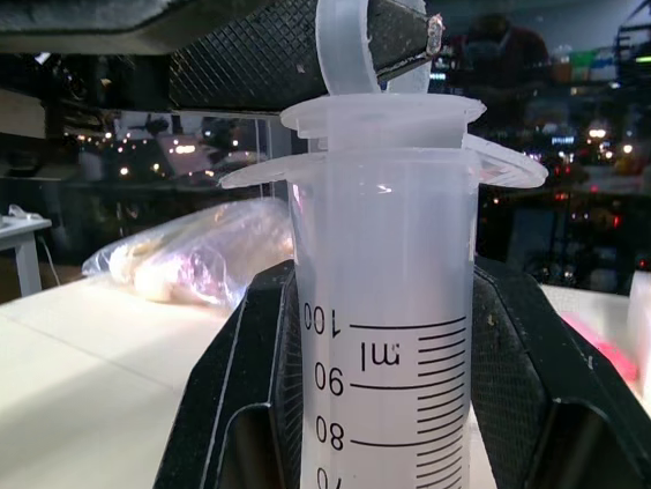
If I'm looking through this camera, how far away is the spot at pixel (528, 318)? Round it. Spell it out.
Three inches.

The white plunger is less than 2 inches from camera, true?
No.

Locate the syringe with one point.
(384, 327)

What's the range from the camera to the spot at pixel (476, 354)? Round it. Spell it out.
Three inches.

